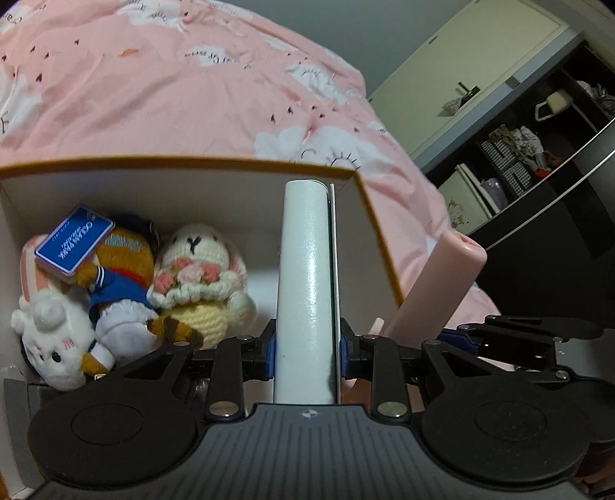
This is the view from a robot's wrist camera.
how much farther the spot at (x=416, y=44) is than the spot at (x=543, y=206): 55.0 cm
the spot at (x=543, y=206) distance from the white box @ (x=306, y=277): 183.8 cm
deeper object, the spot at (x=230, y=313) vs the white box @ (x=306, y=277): the spot at (x=230, y=313)
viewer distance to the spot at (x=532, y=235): 131.5 cm
